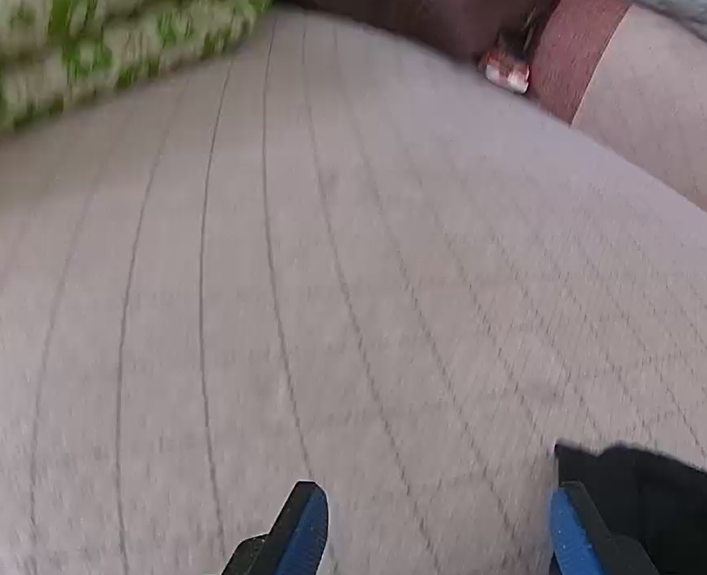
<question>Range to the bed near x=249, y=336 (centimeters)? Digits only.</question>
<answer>20.4</answer>
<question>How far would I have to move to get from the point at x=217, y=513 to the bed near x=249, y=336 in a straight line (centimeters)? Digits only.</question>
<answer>7.8</answer>
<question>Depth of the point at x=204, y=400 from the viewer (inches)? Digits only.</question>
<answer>7.0</answer>
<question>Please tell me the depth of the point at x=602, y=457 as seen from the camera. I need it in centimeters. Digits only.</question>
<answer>18.6</answer>
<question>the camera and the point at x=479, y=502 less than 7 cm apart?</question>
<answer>No.</answer>
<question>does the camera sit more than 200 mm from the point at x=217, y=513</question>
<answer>No.</answer>
